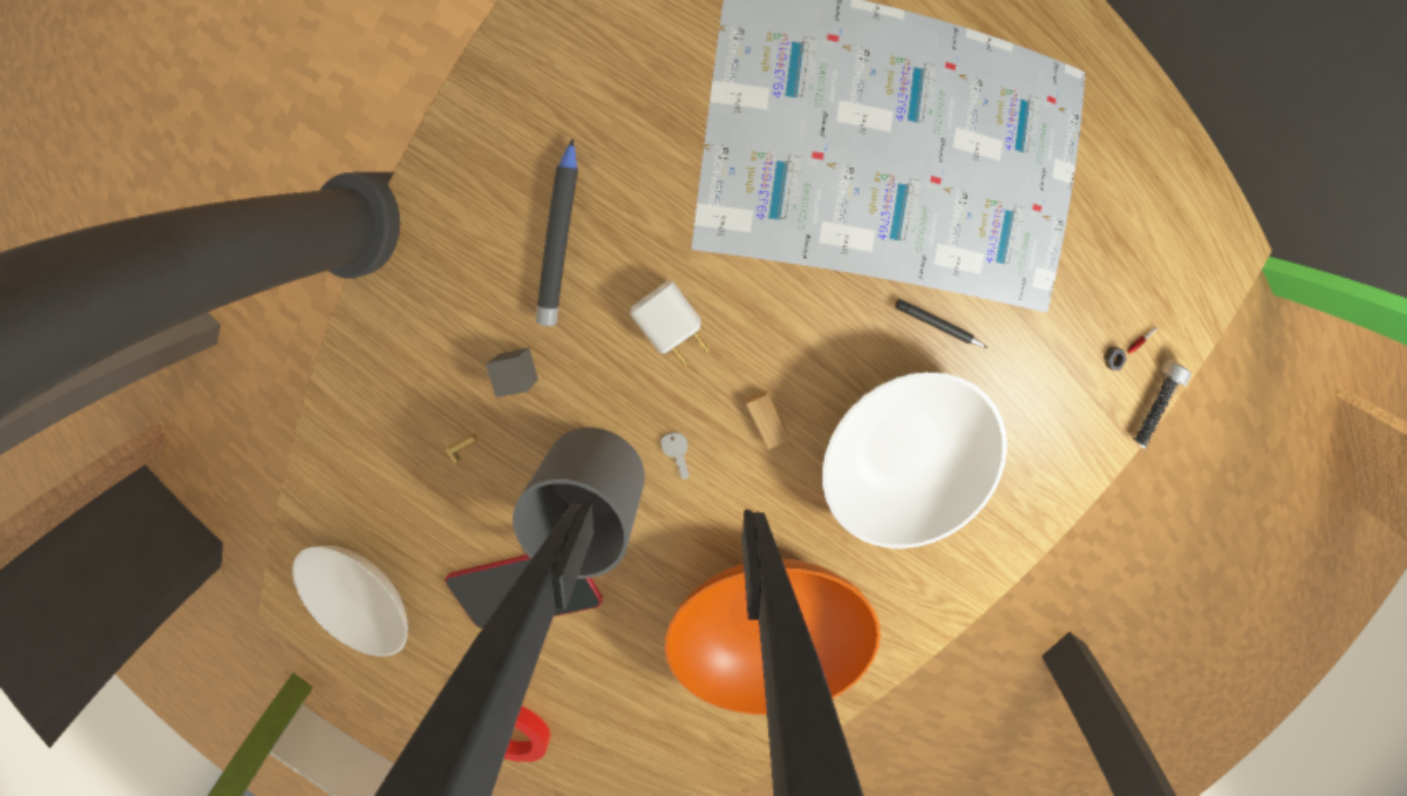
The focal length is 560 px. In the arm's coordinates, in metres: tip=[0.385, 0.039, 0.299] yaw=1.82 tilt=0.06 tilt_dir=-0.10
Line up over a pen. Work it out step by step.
Pen: at (938, 322)
Spot straight below the gripper: (705, 309)
Gap right in the picture: about 0.179 m
Gap up in the picture: about 0.002 m
Picture right, in the arm's axes = (cos(yaw), sin(yaw)) = (cos(1.82), sin(1.82)) = (-0.247, 0.969)
Picture up, in the arm's axes = (-sin(yaw), cos(yaw)) = (-0.969, -0.247)
Move = gap right * picture right + gap up * picture up = 0.179 * (-0.247, 0.969) + 0.002 * (-0.969, -0.247) = (-0.046, 0.173) m
Goal = tip + move = (0.385, 0.039) + (-0.046, 0.173) = (0.339, 0.212) m
Length of the move = sqrt((-0.046)^2 + 0.173^2) = 0.179 m
Lined up already (within 0.02 m)? 0.179 >= 0.02, so no
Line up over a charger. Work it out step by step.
Charger: at (667, 319)
Spot straight below the gripper: (705, 309)
Gap right in the picture: about -0.025 m
Gap up in the picture: about -0.003 m
Picture right, in the arm's axes = (cos(yaw), sin(yaw)) = (cos(1.82), sin(1.82)) = (-0.247, 0.969)
Picture up, in the arm's axes = (-sin(yaw), cos(yaw)) = (-0.969, -0.247)
Move = gap right * picture right + gap up * picture up = -0.025 * (-0.247, 0.969) + (-0.003) * (-0.969, -0.247) = (0.009, -0.023) m
Goal = tip + move = (0.385, 0.039) + (0.009, -0.023) = (0.394, 0.016) m
Length of the move = sqrt(0.009^2 + (-0.023)^2) = 0.025 m
Lined up already (within 0.02 m)? 0.025 >= 0.02, so no
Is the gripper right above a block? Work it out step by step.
Block: at (767, 420)
Spot straight below the gripper: (705, 309)
Gap right in the picture: about 0.051 m
Gap up in the picture: about -0.083 m
Picture right, in the arm's axes = (cos(yaw), sin(yaw)) = (cos(1.82), sin(1.82)) = (-0.247, 0.969)
Picture up, in the arm's axes = (-sin(yaw), cos(yaw)) = (-0.969, -0.247)
Move = gap right * picture right + gap up * picture up = 0.051 * (-0.247, 0.969) + (-0.083) * (-0.969, -0.247) = (0.068, 0.070) m
Goal = tip + move = (0.385, 0.039) + (0.068, 0.070) = (0.453, 0.109) m
Length of the move = sqrt(0.068^2 + 0.070^2) = 0.098 m
Lined up (within 0.02 m)? 0.098 >= 0.02, so no
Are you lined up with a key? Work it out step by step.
Key: at (676, 450)
Spot straight below the gripper: (705, 309)
Gap right in the picture: about -0.020 m
Gap up in the picture: about -0.117 m
Picture right, in the arm's axes = (cos(yaw), sin(yaw)) = (cos(1.82), sin(1.82)) = (-0.247, 0.969)
Picture up, in the arm's axes = (-sin(yaw), cos(yaw)) = (-0.969, -0.247)
Move = gap right * picture right + gap up * picture up = -0.020 * (-0.247, 0.969) + (-0.117) * (-0.969, -0.247) = (0.118, 0.010) m
Goal = tip + move = (0.385, 0.039) + (0.118, 0.010) = (0.503, 0.049) m
Length of the move = sqrt(0.118^2 + 0.010^2) = 0.118 m
Lined up (within 0.02 m)? 0.118 >= 0.02, so no
